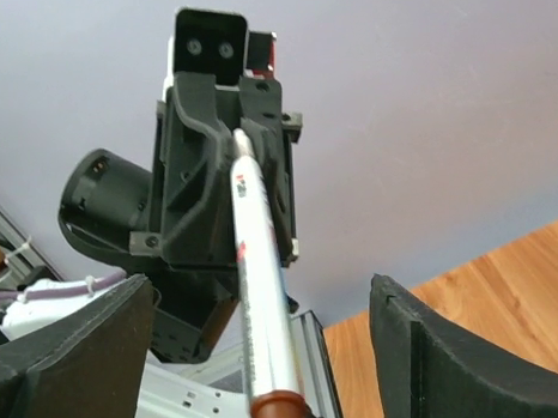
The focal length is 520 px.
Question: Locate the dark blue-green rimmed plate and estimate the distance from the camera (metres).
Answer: I can't find the dark blue-green rimmed plate in this picture.

Question: how far the marker from gripper fingers
Answer in metres. Round it. Reply in plain English.
Answer: 0.03 meters away.

